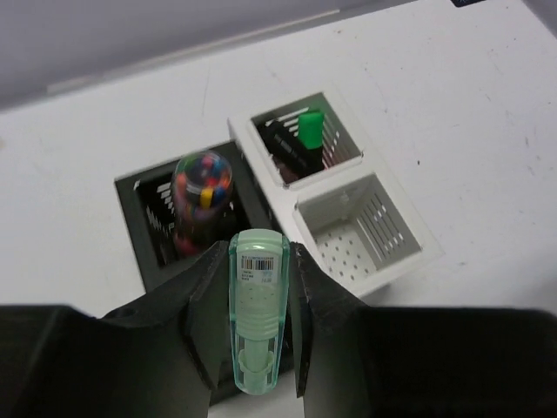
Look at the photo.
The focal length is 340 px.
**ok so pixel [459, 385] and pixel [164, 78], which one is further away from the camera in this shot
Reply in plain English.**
In this photo, of pixel [459, 385] and pixel [164, 78], the more distant one is pixel [164, 78].

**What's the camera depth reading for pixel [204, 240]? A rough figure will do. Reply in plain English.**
In this image, the depth of pixel [204, 240] is roughly 30 cm.

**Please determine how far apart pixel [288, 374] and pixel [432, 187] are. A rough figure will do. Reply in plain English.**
Between pixel [288, 374] and pixel [432, 187], the distance is 28 cm.

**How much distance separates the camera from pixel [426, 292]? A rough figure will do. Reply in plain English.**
The distance between the lens and pixel [426, 292] is 38 cm.

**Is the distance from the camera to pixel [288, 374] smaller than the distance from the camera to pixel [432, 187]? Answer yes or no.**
yes

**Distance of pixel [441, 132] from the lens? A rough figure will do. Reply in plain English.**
From the viewpoint of this photo, pixel [441, 132] is 46 cm away.

